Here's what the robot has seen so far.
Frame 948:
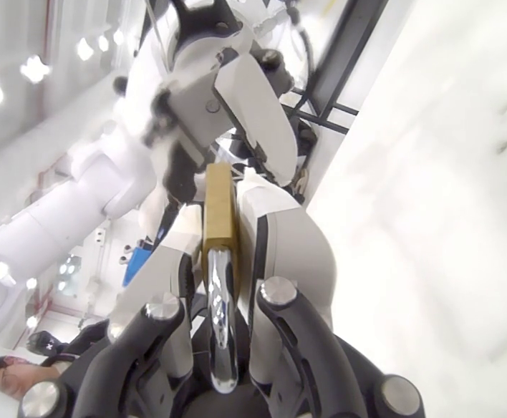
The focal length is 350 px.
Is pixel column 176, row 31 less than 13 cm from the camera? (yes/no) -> no
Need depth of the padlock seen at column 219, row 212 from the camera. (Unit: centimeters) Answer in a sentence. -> The camera sees the padlock seen at column 219, row 212 at a depth of 11.1 cm.
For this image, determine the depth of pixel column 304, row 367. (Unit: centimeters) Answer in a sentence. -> Pixel column 304, row 367 is at a depth of 7.3 cm.
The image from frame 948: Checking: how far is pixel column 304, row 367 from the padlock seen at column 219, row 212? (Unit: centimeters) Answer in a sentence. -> As the crow flies, pixel column 304, row 367 to the padlock seen at column 219, row 212 is 5.5 cm.
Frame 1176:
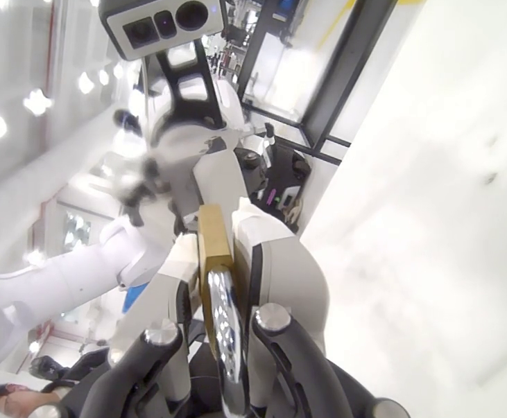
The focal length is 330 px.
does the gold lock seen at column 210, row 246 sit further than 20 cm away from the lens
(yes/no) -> no
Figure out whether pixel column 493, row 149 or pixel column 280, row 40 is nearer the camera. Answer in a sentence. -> Of pixel column 493, row 149 and pixel column 280, row 40, the one nearer the lens is pixel column 493, row 149.
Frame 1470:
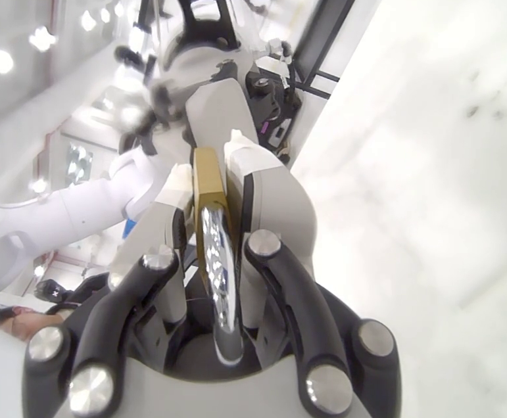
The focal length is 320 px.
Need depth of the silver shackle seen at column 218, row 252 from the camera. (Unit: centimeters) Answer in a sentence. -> The camera sees the silver shackle seen at column 218, row 252 at a depth of 9.3 cm.
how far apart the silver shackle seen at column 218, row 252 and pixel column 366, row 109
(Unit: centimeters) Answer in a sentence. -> As the crow flies, the silver shackle seen at column 218, row 252 to pixel column 366, row 109 is 38.0 cm.
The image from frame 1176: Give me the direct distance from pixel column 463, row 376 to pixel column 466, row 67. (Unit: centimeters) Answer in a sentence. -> The direct distance between pixel column 463, row 376 and pixel column 466, row 67 works out to 28.0 cm.
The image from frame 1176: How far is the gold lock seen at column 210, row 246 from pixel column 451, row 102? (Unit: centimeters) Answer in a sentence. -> The 3D distance between the gold lock seen at column 210, row 246 and pixel column 451, row 102 comes to 33.1 cm.
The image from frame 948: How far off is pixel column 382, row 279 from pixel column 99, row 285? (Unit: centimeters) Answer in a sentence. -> The direct distance between pixel column 99, row 285 and pixel column 382, row 279 works out to 584.9 cm.
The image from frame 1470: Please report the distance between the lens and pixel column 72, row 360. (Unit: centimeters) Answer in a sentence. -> Pixel column 72, row 360 is at a depth of 6.9 cm.
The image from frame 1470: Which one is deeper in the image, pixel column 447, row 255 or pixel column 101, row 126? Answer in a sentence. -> Of pixel column 101, row 126 and pixel column 447, row 255, the one sitting further away is pixel column 101, row 126.
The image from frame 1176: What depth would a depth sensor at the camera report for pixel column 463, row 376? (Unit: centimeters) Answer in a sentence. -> Relative to the camera, pixel column 463, row 376 sits at a depth of 22.6 cm.
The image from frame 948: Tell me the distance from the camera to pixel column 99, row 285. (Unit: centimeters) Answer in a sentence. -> The range from the camera to pixel column 99, row 285 is 542.7 cm.
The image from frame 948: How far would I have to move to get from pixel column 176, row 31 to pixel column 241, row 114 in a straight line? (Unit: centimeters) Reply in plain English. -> Straight-line distance, pixel column 176, row 31 to pixel column 241, row 114: 11.3 cm.
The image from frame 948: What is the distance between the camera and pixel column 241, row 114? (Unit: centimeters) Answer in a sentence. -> Measured from the camera, pixel column 241, row 114 is 17.3 cm away.
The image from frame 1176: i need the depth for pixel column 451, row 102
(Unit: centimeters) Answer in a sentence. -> The distance from the camera to pixel column 451, row 102 comes out to 34.5 cm.
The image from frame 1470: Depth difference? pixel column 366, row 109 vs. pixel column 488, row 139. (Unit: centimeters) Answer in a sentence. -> The offset in depth of pixel column 366, row 109 relative to pixel column 488, row 139 is 16.9 cm.
